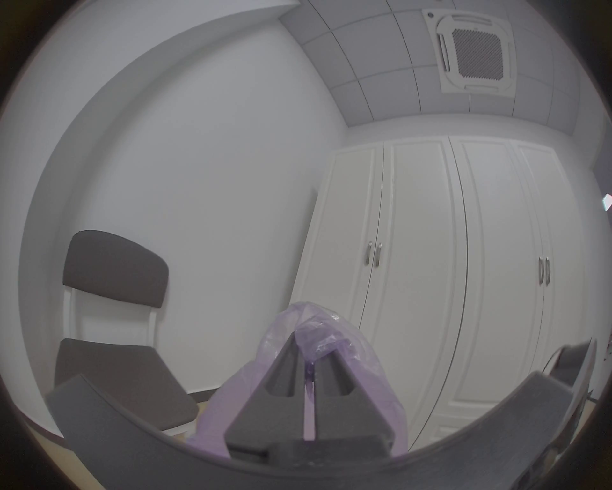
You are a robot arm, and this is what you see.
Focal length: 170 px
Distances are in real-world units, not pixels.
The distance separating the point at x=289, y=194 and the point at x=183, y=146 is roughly 710 millimetres.
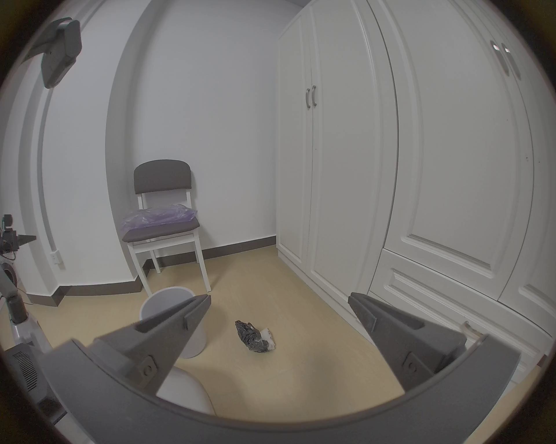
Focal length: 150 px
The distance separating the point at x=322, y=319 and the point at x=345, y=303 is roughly 151 millimetres.
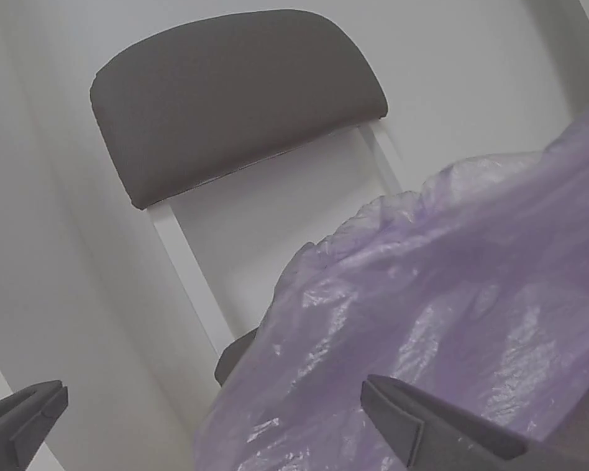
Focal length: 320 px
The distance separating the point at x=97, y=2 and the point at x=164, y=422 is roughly 604 millimetres.
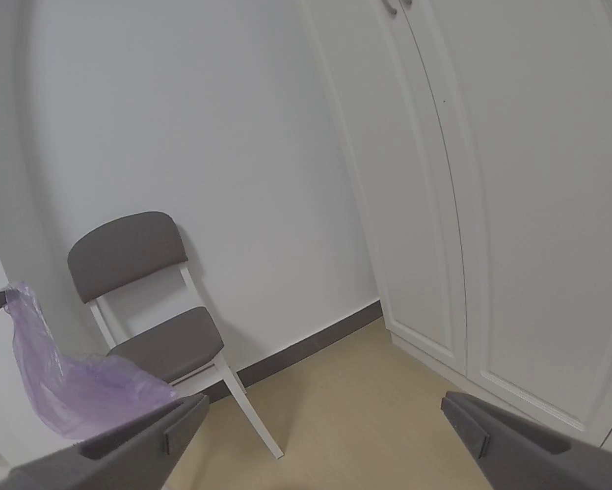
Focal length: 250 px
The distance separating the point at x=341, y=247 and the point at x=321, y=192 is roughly 244 millimetres.
